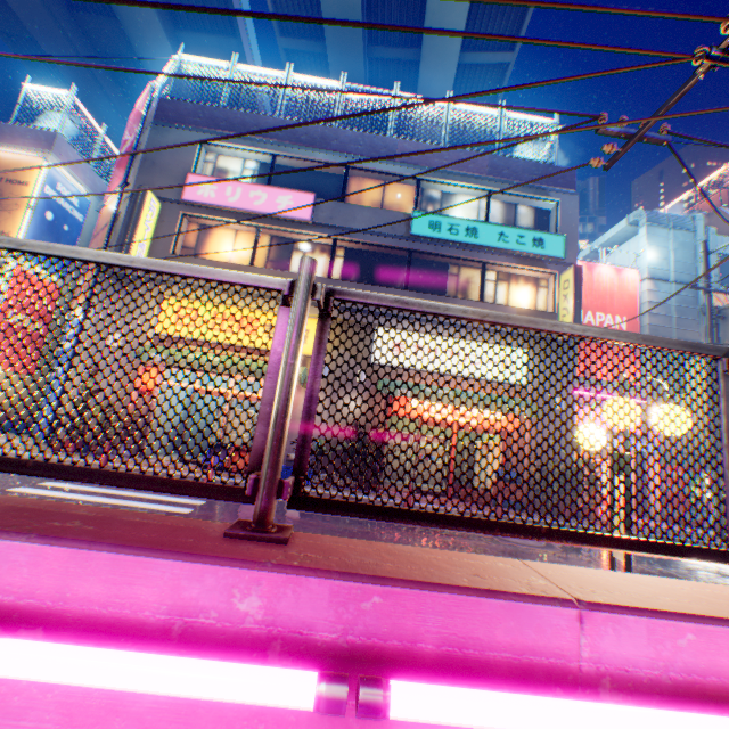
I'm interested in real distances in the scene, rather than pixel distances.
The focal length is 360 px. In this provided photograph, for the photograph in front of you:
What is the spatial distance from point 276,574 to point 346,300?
132cm

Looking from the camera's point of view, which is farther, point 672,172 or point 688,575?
point 672,172

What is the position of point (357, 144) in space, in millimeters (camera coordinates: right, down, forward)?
(-280, -8338, 13789)

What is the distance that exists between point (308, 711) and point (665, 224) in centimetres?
2081

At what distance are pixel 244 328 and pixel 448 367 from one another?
1112 cm

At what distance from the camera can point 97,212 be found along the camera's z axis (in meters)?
18.9

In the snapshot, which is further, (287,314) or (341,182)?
(341,182)

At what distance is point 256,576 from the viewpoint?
1254mm

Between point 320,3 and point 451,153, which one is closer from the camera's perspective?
point 451,153

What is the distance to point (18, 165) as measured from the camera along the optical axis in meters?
15.4

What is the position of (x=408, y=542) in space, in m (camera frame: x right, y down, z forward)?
(0.78, 3.19, 6.52)

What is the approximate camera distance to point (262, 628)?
4.02ft

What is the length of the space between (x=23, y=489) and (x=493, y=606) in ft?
28.2

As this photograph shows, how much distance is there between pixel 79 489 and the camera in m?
7.14

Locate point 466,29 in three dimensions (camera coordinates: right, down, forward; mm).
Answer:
(5747, -18910, 20547)

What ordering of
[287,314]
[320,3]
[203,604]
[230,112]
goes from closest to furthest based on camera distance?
[203,604]
[287,314]
[230,112]
[320,3]

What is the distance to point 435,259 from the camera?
13.6 m

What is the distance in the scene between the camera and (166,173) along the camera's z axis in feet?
42.8

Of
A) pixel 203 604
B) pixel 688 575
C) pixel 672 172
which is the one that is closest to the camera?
pixel 203 604

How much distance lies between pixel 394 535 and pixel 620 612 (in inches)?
237

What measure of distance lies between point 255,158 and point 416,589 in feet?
52.5

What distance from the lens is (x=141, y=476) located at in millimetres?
1752

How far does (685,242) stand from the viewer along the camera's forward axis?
15570 millimetres
